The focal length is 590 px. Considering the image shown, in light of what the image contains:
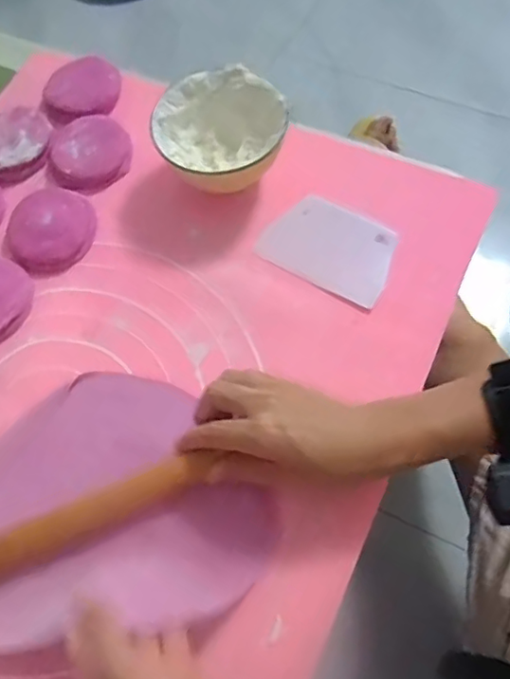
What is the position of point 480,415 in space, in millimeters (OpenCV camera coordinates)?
(141, 48, 369)

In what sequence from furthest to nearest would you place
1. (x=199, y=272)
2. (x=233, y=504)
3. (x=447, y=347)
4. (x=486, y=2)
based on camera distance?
(x=486, y=2)
(x=447, y=347)
(x=199, y=272)
(x=233, y=504)

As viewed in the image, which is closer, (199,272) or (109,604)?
(109,604)

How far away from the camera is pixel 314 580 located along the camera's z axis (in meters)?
0.400

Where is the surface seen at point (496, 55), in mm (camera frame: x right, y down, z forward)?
(575, -676, 1437)

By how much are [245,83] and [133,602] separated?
1.393 feet

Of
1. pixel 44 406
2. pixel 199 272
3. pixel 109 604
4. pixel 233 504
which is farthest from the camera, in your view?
pixel 199 272

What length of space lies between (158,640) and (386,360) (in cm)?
25.9

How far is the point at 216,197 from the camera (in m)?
0.522

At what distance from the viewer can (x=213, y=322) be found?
0.491m

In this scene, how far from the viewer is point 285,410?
38.3cm

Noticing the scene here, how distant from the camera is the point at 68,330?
492mm

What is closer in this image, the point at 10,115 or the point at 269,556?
the point at 269,556

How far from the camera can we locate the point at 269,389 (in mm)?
398

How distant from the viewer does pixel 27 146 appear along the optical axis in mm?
562

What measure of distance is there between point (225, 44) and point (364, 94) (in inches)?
15.57

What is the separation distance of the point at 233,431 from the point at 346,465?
0.250 ft

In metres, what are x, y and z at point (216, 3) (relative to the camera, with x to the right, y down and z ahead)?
(-0.089, -0.772, 1.374)

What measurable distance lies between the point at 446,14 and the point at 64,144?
49.60 inches

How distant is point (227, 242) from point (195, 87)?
0.457 ft

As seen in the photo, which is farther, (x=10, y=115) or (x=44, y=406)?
(x=10, y=115)

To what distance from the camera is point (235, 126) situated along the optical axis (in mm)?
536

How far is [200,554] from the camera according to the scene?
404 mm
